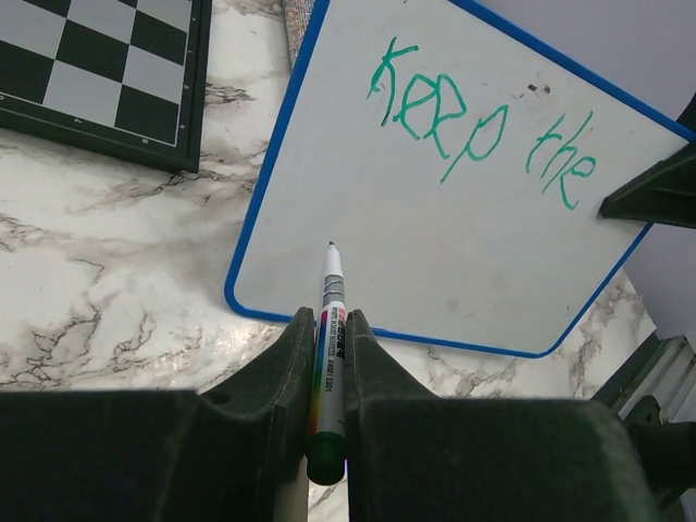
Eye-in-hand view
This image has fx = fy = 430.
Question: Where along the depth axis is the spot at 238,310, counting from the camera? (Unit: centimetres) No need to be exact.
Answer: 27 cm

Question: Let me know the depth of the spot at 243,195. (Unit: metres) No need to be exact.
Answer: 0.31 m

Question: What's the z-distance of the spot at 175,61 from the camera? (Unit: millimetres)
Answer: 298 mm

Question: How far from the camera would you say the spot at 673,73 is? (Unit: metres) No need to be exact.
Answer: 0.61 m

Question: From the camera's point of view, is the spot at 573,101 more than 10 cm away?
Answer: yes

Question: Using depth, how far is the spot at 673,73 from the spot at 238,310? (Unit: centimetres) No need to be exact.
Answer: 71 cm

